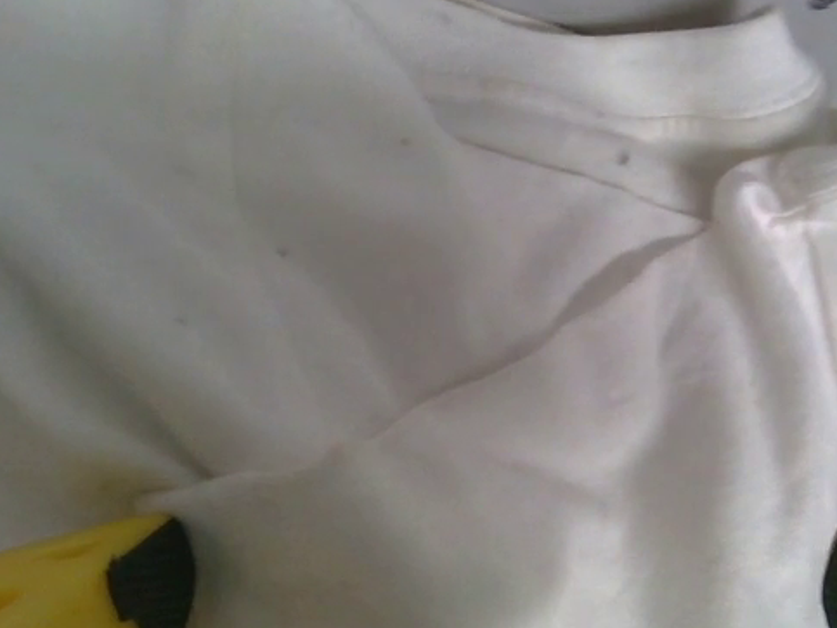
The lateral and vertical move bringing the gripper in line with the rumpled cream t-shirt at <477, 231> is 6 mm to the left and 23 mm up.
Measured along the approach axis, the fingertips are short of the rumpled cream t-shirt at <477, 231> by 67 mm.
